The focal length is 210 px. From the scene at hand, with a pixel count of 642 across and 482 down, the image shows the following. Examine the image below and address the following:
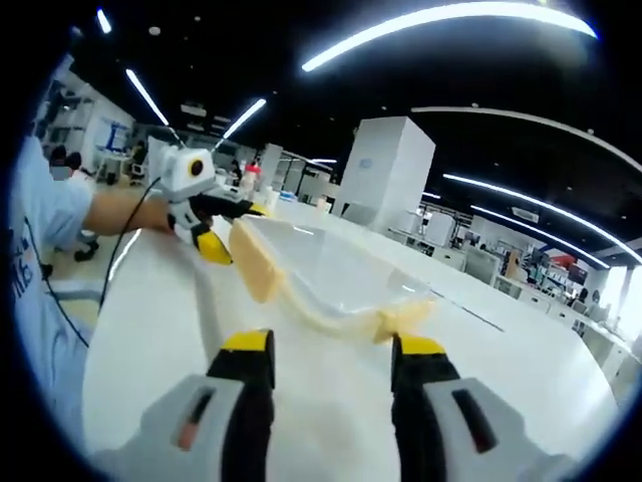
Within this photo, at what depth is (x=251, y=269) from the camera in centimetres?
14.4

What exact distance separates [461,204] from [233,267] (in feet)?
19.651

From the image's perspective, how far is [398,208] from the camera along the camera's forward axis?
10.737 feet

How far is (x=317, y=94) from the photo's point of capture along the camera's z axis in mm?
3152

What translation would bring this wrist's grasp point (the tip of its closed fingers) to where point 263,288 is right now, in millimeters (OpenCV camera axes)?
(-56, -26, 1)

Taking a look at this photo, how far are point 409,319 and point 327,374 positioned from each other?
0.079 metres

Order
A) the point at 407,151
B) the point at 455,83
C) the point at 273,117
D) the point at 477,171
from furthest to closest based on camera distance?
1. the point at 273,117
2. the point at 477,171
3. the point at 407,151
4. the point at 455,83

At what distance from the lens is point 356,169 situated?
11.379 ft

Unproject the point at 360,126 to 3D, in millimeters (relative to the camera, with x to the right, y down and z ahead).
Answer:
(524, -2204, 3524)

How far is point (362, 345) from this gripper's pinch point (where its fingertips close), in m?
0.082

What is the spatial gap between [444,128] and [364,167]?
1641 mm

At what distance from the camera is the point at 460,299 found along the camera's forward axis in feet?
1.431

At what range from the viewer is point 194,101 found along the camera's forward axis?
364.4 centimetres

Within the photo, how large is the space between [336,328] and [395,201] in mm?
3320

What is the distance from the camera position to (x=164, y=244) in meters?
0.240

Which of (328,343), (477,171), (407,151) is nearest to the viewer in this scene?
(328,343)

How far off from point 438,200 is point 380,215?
3052 millimetres

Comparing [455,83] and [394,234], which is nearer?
[455,83]

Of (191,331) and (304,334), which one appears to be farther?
(304,334)

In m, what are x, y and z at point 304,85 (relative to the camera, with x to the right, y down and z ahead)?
(-0.497, -2.745, 2.917)

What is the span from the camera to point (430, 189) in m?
5.045

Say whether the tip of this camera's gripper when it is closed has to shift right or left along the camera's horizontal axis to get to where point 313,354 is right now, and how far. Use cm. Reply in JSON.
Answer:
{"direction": "left", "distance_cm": 2.8}

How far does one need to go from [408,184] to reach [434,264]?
279.3 cm

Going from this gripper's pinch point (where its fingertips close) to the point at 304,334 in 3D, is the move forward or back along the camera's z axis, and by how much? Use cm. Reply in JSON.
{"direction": "forward", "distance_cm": 5.7}

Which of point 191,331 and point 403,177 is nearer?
point 191,331

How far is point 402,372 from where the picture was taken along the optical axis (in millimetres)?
73

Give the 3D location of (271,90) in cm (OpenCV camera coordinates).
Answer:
(-120.3, -297.3, 321.1)
